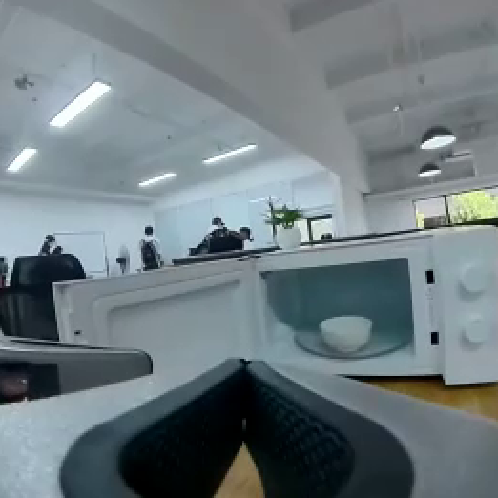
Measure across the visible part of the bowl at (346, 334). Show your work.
Actual span: about 9.3 cm
Edges: (321, 333), (371, 333)
Span in the image = 371 - 321 = 50 px
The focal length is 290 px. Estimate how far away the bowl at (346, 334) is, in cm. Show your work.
Depth = focal length * actual span / span in the image = 290 * 9.3 / 50 = 53.9 cm
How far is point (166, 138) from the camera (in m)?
5.141
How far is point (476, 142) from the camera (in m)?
4.947
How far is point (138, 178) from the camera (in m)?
6.001
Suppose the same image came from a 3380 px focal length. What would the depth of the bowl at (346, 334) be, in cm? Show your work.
Depth = focal length * actual span / span in the image = 3380 * 9.3 / 50 = 628.7 cm
